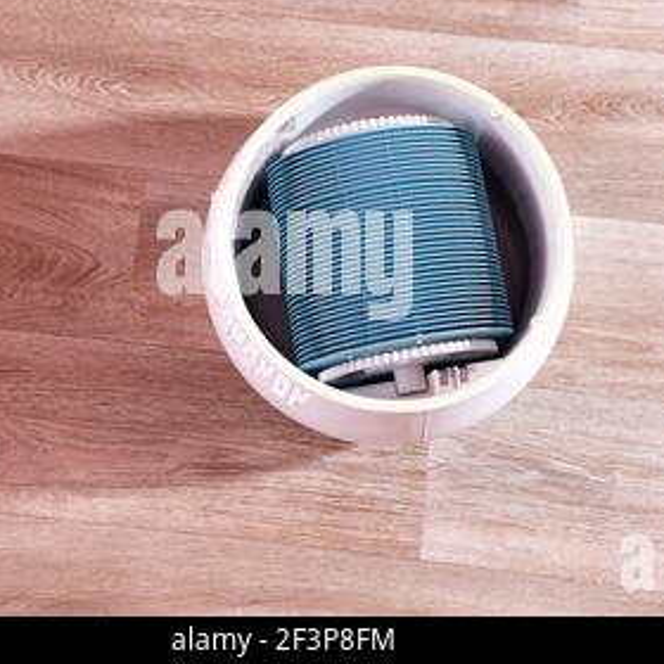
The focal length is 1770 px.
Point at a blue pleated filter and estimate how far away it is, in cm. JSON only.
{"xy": [411, 226], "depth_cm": 154.3}
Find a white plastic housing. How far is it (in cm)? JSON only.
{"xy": [518, 186], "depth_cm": 161.7}
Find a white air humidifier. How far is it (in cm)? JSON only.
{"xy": [451, 252], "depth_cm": 154.4}
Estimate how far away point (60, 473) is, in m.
1.679
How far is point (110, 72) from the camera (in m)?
1.775
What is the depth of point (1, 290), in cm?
171.8
